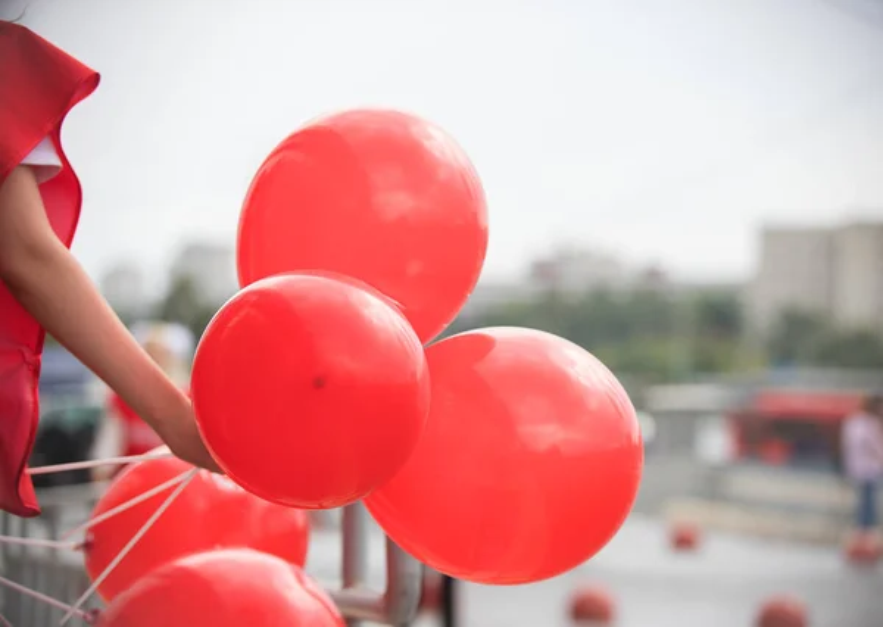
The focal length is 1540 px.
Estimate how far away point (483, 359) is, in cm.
156.1
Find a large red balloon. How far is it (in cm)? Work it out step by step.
Position in the image: (514, 461)
Edge pixels: (437, 567), (590, 355)
Apparent size = √((590 − 437)² + (567 − 355)²) = 261 px
Physical size ≈ 26.0 cm
Depth = focal length × physical size / apparent size = 1540 × 26.0 / 261 = 153.4 cm
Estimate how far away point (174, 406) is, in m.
1.51
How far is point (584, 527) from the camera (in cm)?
153.9
